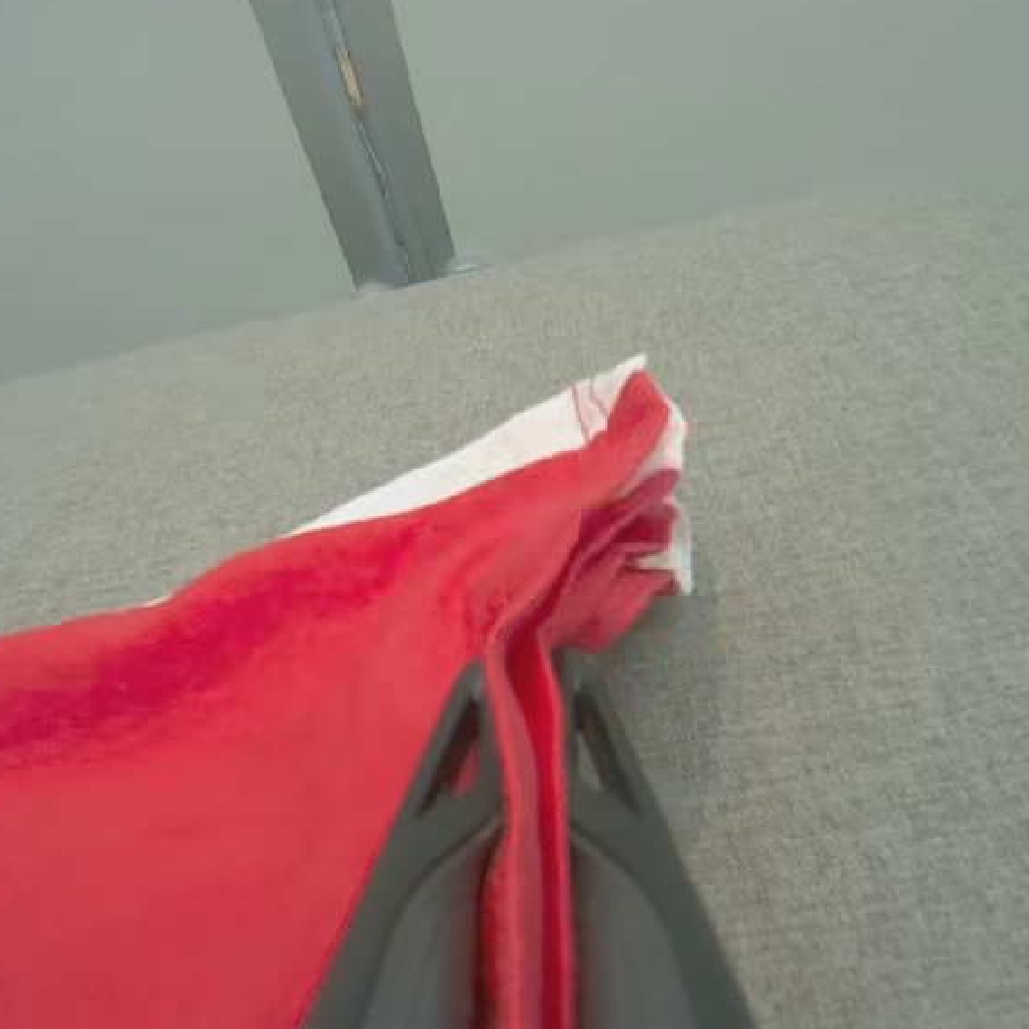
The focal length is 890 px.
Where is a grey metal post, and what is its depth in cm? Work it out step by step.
Pixel: (370, 206)
Edge pixels: (298, 131), (411, 94)
Span in pixels = √((411 - 298)² + (131 - 94)²) = 119 px
Real span ≈ 7.3 cm
Depth = focal length × real span / span in pixels = 890 × 7.3 / 119 = 54.6 cm
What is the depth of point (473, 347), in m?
0.268
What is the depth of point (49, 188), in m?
0.554
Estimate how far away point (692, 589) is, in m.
0.179
